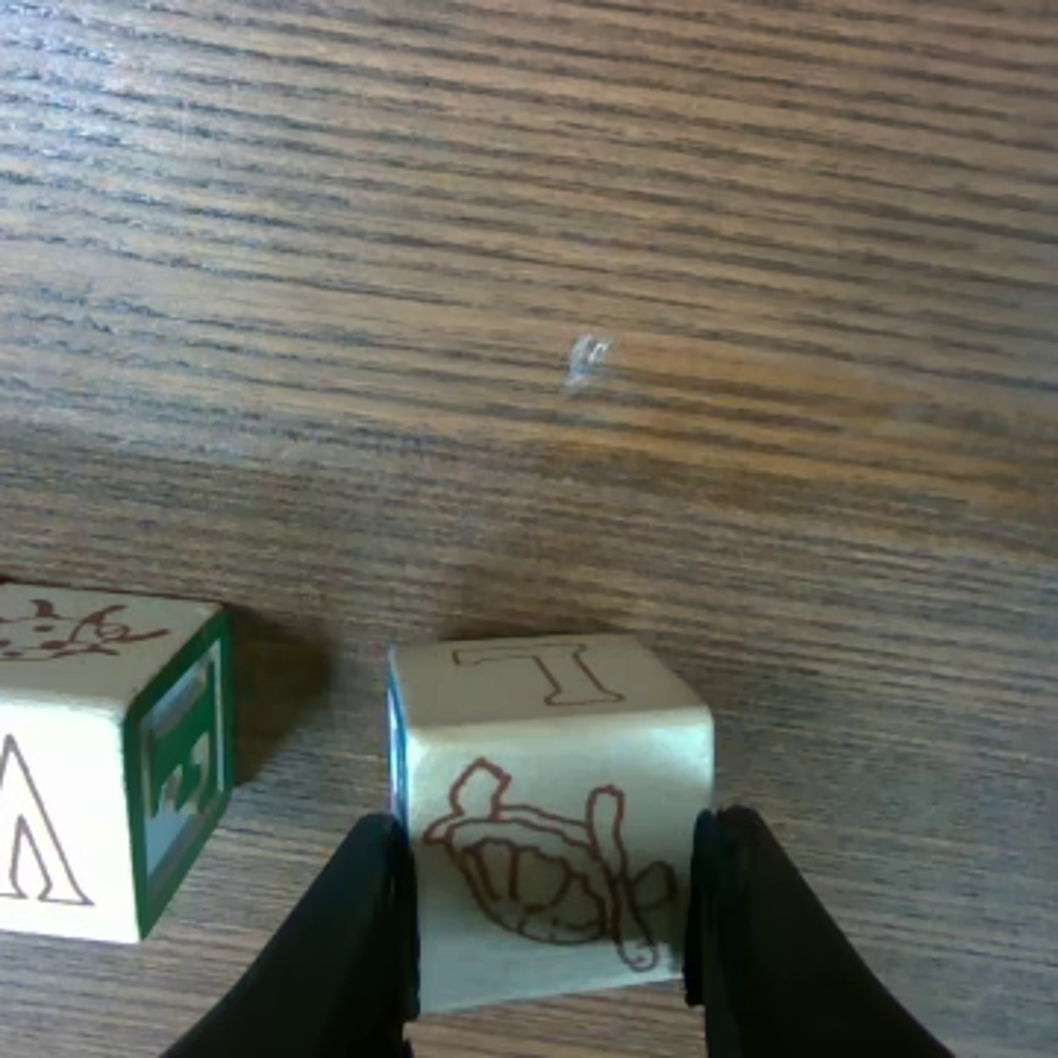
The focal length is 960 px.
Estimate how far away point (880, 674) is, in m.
0.121
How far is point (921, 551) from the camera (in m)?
0.115
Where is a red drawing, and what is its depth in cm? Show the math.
Position in the image: (559, 891)
Edge pixels: (433, 823), (676, 893)
Size in pixels = sqrt((676 - 433)**2 + (893 - 823)**2) = 253 px
Physical size ~ 2.6 cm
Distance from the camera = focal length * physical size / size in pixels = 960 * 2.6 / 253 = 9.9 cm
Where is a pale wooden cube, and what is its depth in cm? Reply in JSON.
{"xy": [551, 733], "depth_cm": 9.2}
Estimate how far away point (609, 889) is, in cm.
9.6
